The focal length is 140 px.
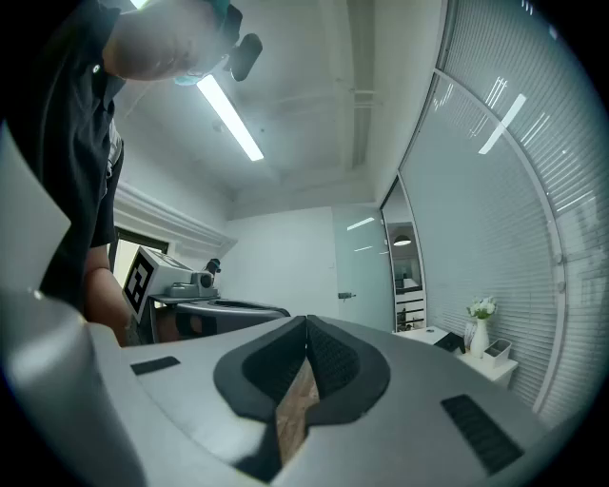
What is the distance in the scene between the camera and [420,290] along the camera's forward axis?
6.699 ft

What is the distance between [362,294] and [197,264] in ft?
9.442

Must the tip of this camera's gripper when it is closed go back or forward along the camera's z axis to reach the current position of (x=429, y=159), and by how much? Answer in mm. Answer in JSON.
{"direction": "forward", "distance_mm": 708}

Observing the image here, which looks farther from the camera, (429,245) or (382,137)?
(382,137)

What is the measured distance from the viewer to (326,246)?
2270 millimetres

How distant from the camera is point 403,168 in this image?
1.250 meters

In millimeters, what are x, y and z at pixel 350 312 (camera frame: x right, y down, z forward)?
(655, 1032, 1935)

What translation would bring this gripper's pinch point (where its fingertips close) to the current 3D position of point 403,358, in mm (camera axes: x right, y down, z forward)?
(56, 5, -55)

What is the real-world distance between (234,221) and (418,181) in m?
3.112

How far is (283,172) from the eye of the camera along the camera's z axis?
2847 millimetres

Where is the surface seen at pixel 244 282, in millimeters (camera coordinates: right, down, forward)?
(-1130, 728, 2454)

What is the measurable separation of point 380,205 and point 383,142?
0.985 metres

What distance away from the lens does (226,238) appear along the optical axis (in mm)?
2544

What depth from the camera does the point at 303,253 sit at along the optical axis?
2.330 metres

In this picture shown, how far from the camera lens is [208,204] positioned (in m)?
2.455

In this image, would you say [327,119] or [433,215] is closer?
[433,215]

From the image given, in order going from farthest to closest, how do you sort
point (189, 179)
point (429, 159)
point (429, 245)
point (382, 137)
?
point (189, 179) > point (382, 137) > point (429, 245) > point (429, 159)

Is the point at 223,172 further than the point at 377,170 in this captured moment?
Yes

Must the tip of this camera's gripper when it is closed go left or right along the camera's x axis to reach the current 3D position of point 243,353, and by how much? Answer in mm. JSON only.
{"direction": "left", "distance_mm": 24}

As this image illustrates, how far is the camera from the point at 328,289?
82.26 inches

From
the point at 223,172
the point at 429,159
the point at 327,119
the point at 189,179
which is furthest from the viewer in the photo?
the point at 223,172

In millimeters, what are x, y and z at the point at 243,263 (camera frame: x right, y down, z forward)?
(-1178, 408, 2551)

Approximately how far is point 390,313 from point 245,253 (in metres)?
2.672

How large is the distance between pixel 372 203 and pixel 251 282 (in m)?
2.534

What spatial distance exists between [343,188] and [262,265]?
2.072 meters

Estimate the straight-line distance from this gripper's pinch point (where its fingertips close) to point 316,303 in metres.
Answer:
2.160

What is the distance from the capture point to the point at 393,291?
1.892 meters
